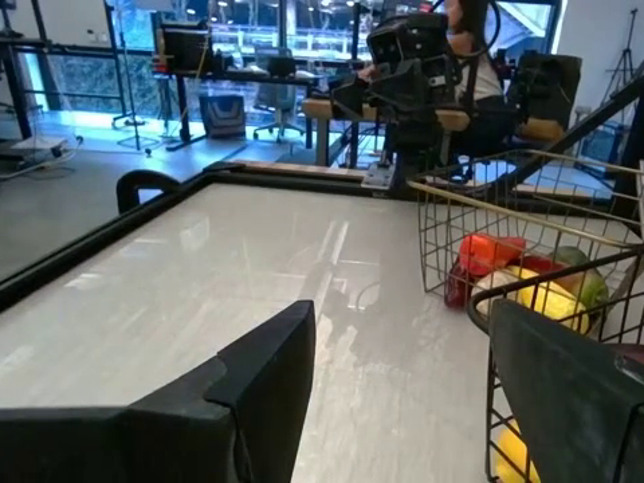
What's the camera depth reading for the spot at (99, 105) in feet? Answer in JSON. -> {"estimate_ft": 14.3}
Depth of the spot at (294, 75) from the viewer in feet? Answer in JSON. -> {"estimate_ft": 12.9}
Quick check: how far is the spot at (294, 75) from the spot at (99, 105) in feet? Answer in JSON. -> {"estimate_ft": 6.4}
